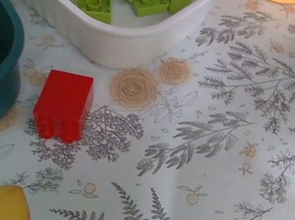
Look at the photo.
Question: Please report the distance between the fingertips and the red lego at pixel column 62, row 104. Use a full sentence.
Answer: From the fingertips, the distance to the red lego at pixel column 62, row 104 comes to 7.0 inches.

